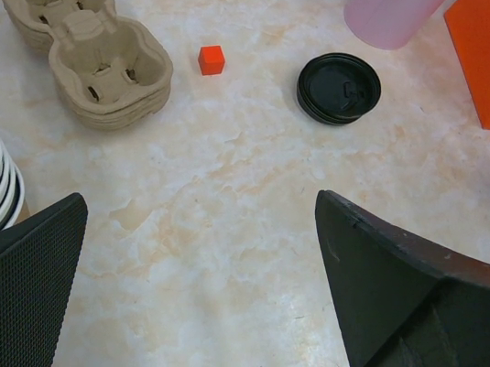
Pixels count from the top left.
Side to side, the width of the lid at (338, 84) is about 10.0 centimetres.
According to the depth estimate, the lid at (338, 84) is 48.9 centimetres from the camera.
